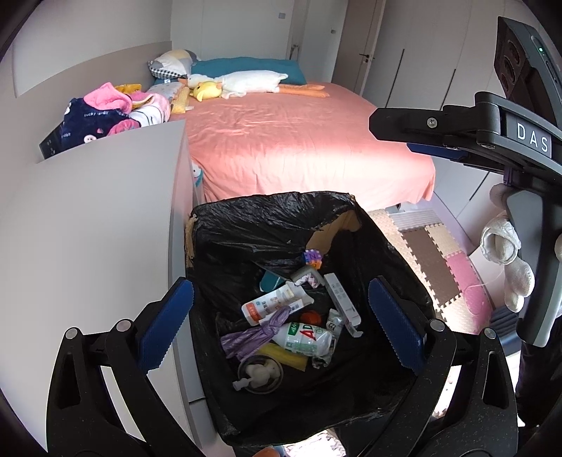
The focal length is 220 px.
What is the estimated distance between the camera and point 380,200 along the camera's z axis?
126.4cm

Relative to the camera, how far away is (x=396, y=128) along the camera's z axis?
0.307 feet

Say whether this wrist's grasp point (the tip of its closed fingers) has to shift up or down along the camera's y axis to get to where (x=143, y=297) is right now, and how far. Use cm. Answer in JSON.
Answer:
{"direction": "down", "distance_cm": 3.3}

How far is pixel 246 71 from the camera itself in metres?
1.350

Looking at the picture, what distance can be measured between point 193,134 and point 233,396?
99.6cm

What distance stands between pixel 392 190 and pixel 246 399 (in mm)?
1299

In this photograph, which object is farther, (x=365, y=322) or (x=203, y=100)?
(x=203, y=100)

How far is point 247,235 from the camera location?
41.7 cm

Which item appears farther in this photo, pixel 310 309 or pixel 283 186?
pixel 283 186

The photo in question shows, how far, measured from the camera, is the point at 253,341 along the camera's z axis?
1.189 ft

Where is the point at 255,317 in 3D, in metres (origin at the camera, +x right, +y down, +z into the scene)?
(-0.058, 0.199, 0.425)

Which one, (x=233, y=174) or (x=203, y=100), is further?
(x=203, y=100)

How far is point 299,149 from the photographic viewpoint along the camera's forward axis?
0.921 metres

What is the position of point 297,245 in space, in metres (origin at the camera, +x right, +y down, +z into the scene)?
(0.033, 0.050, 0.493)

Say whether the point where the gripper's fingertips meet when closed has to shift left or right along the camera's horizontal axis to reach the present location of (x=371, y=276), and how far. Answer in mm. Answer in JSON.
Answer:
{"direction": "right", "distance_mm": 167}

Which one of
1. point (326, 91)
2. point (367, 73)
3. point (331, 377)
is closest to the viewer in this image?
point (331, 377)

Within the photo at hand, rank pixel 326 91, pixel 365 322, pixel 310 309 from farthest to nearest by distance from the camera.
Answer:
1. pixel 326 91
2. pixel 310 309
3. pixel 365 322

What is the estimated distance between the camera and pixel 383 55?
1.824 metres

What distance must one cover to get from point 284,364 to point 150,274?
0.326 m

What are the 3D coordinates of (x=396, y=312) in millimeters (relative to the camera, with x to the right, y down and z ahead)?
(47, 37, 76)

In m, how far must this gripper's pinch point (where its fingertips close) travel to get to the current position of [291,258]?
0.396

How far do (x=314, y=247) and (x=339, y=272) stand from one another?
0.085 m

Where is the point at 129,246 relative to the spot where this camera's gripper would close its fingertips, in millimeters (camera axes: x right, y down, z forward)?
(-166, -10, 61)

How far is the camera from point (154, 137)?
0.338 metres

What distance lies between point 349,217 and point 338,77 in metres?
3.197

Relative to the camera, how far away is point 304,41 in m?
2.982

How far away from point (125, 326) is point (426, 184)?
64.90 inches
